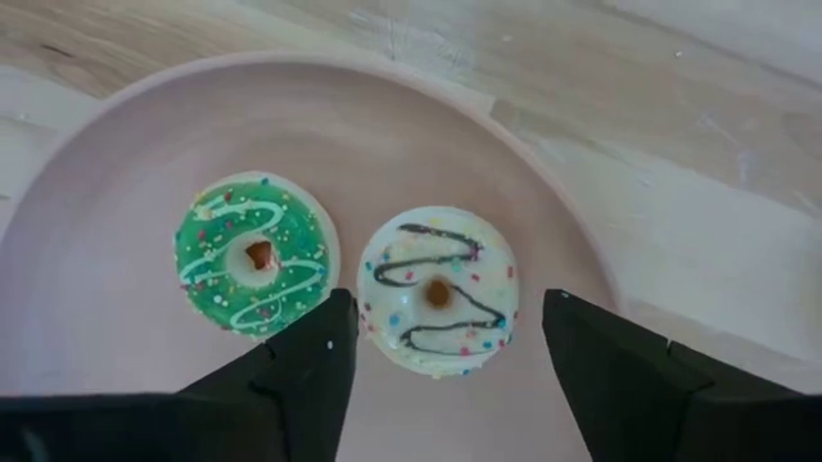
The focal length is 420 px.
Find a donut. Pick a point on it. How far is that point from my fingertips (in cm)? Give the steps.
Where the fingertips would meet: pixel (452, 305), depth ≈ 10.9 cm
Donut: pixel (438, 286), depth ≈ 11.7 cm
Ahead = object depth - fingertip depth = 11.7 - 10.9 = 0.8 cm
Right of the fingertips ≈ -0.3 cm
Down from the fingertips ≈ -0.4 cm
Total distance = √(ahead² + right² + down²) = √(0.8² + (-0.3)² + (-0.4)²) = 0.9 cm
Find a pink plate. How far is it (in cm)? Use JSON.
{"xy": [341, 126], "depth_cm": 12.0}
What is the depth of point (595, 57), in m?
0.123
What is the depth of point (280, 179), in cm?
12.1
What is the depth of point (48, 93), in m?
0.137
